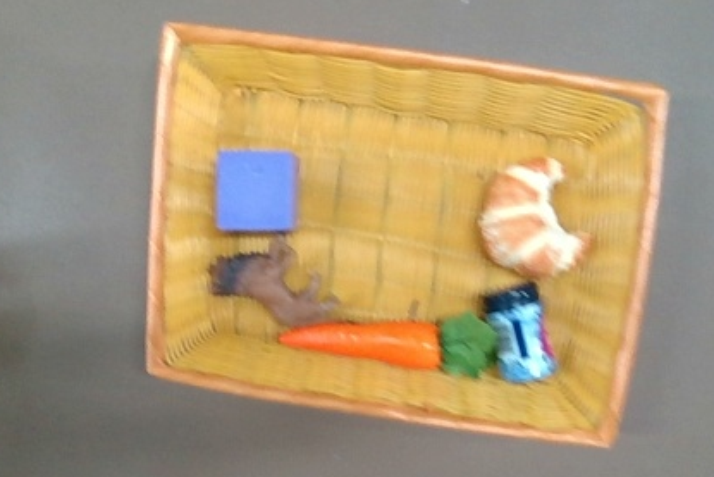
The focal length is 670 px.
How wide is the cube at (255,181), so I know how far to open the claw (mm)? 61 mm
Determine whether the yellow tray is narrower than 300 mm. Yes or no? no
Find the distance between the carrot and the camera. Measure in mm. 571 mm
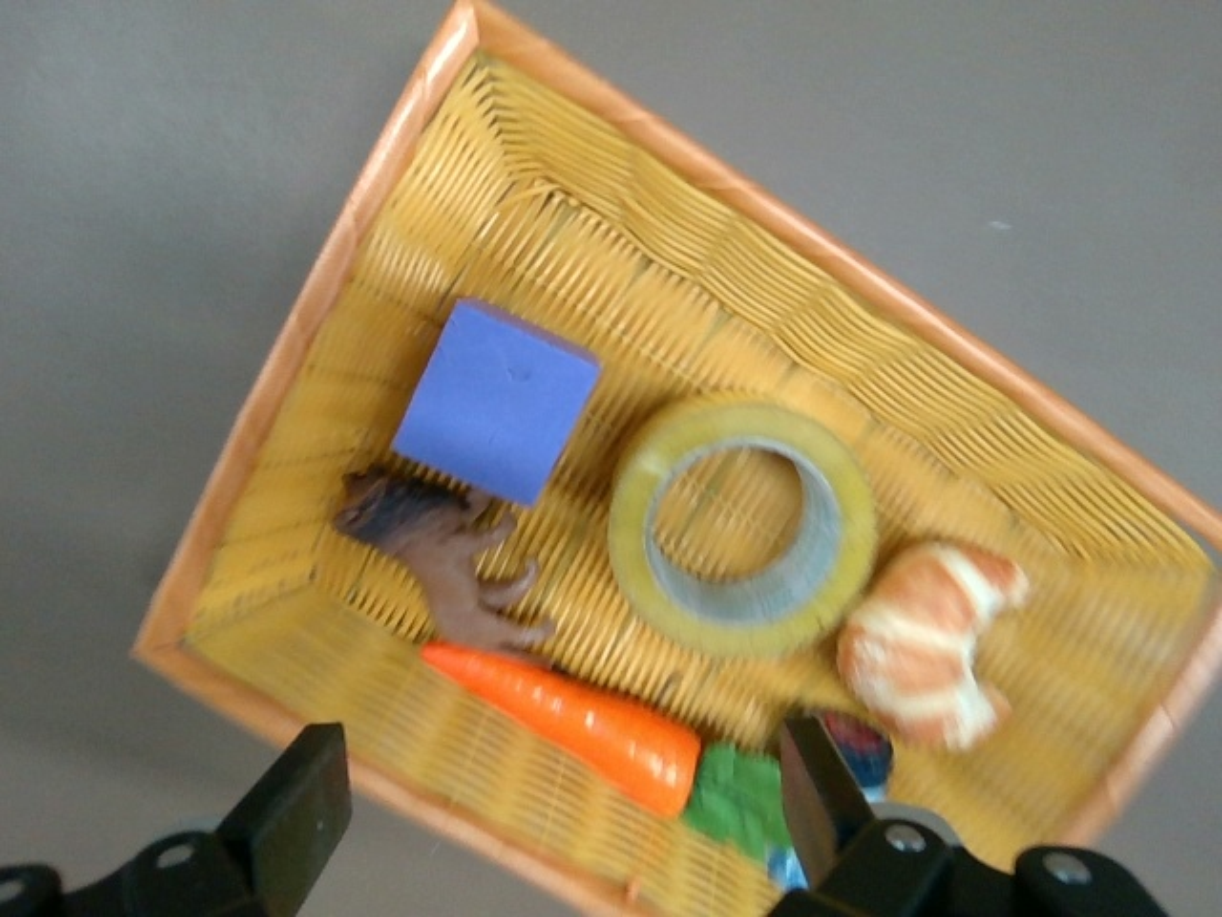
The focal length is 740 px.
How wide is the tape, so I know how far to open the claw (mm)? 110 mm
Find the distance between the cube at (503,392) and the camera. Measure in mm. 279 mm
